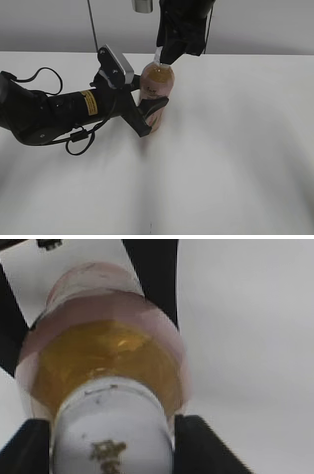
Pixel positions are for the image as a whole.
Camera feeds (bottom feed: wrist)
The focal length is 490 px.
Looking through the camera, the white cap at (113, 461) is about 11.2 cm away.
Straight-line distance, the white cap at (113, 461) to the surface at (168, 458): 1.3 cm.
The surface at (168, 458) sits 11.5 cm from the camera.
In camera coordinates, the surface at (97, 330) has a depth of 15.1 cm.
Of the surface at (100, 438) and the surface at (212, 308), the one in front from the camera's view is the surface at (100, 438).
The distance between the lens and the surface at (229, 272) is 34.6 cm.
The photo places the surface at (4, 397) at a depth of 31.3 cm.
